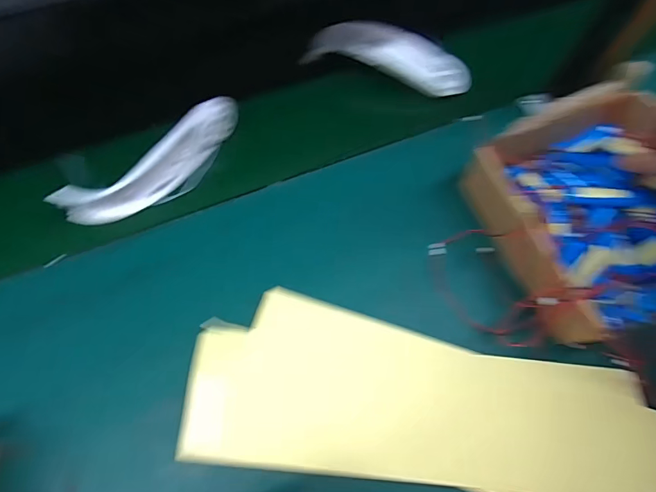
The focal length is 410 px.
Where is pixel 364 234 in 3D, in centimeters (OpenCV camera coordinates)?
(4.2, -1.3, 46.7)

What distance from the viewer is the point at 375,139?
58.8 centimetres

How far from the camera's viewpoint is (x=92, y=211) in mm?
442

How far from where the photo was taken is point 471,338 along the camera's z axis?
39.1 centimetres

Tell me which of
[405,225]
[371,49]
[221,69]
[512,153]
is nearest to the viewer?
[512,153]

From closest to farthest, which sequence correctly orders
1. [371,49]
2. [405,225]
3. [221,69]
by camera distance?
1. [405,225]
2. [371,49]
3. [221,69]

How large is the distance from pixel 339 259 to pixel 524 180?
219 mm

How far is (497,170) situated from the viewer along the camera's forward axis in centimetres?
39.2

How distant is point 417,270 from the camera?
0.44 meters

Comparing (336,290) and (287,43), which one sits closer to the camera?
(336,290)

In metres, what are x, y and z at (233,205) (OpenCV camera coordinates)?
(-0.107, -0.046, 0.467)

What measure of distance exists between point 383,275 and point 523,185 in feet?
0.59

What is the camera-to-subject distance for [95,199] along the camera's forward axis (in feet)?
1.42

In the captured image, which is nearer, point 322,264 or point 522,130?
point 522,130

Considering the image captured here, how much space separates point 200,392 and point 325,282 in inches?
6.90

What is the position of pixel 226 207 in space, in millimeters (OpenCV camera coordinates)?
(-115, -44, 465)

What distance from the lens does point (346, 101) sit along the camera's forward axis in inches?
22.64

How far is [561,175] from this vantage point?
17.25 inches

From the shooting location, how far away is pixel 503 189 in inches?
15.02

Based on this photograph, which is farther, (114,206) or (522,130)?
(114,206)

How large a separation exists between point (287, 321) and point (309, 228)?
0.13 meters

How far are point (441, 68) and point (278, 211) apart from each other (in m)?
0.27

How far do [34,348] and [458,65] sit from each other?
0.56m
